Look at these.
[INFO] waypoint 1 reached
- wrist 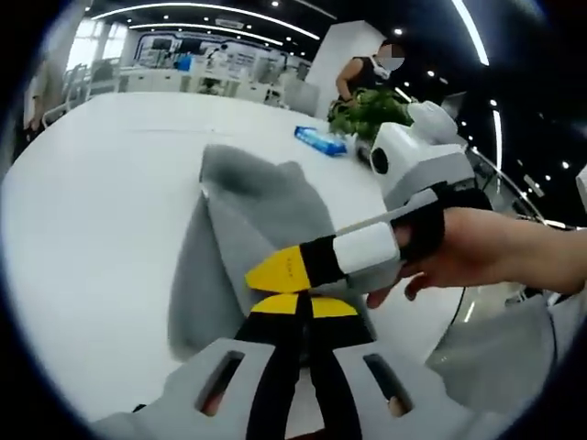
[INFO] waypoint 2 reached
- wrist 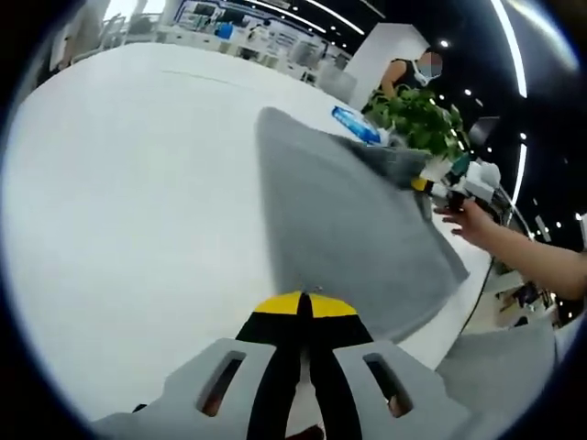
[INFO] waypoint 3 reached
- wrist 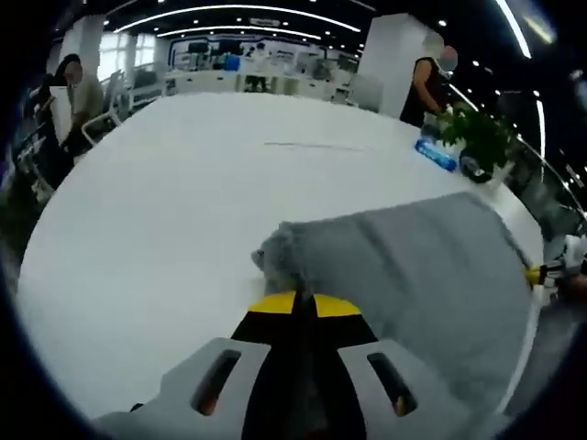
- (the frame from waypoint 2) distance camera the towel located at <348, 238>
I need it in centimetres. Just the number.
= 17.5
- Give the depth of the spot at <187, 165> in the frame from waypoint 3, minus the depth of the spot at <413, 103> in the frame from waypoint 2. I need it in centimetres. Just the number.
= -25.7
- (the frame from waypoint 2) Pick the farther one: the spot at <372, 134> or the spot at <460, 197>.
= spot at <372, 134>
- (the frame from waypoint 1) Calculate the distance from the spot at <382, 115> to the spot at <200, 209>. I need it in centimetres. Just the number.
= 60.6
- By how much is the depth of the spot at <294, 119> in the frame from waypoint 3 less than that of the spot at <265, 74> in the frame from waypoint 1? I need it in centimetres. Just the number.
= 224.9
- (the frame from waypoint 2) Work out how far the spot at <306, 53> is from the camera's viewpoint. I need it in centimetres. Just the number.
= 251.4
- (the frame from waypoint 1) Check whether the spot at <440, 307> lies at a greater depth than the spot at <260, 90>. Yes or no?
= No.
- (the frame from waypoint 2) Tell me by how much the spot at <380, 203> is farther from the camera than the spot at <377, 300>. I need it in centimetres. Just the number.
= 10.9
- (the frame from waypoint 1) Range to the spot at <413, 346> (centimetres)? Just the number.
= 16.5
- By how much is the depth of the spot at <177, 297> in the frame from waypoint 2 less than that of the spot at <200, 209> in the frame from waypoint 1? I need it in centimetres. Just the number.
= 11.3
